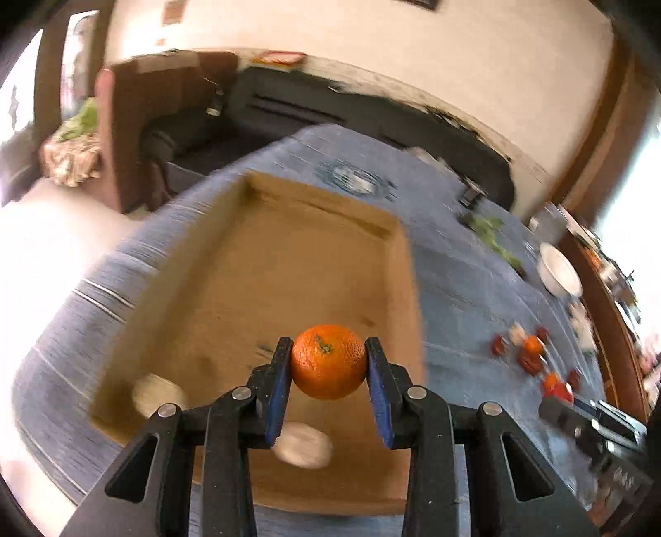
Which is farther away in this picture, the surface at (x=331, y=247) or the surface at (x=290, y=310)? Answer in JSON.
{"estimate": "surface at (x=331, y=247)"}
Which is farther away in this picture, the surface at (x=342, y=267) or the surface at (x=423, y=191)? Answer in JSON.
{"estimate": "surface at (x=423, y=191)"}
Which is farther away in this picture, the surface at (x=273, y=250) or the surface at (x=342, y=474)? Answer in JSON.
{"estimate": "surface at (x=273, y=250)"}
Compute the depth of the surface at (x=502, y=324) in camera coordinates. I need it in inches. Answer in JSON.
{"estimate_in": 11}
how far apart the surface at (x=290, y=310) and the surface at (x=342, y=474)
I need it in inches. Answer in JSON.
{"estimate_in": 5}
